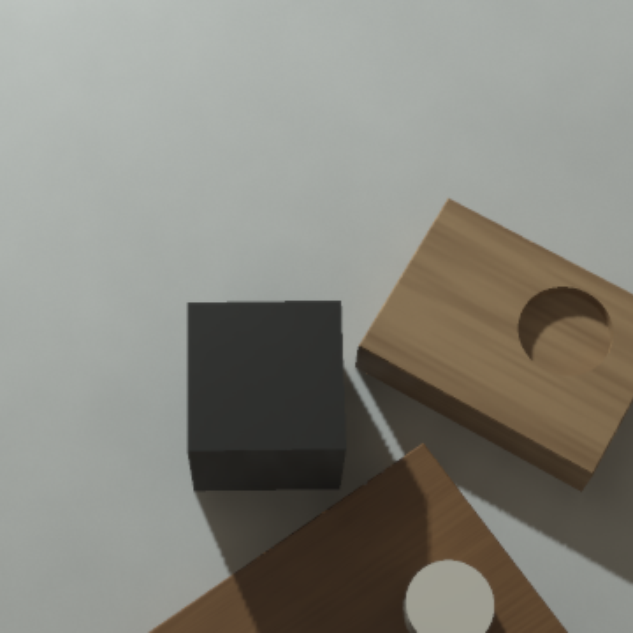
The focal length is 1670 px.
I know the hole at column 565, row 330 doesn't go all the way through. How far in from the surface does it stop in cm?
0.5
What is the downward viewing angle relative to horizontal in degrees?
69
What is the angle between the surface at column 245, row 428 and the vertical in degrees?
90
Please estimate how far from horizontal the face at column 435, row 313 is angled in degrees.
0
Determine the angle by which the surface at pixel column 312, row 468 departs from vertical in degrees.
0
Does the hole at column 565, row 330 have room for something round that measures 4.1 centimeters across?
No
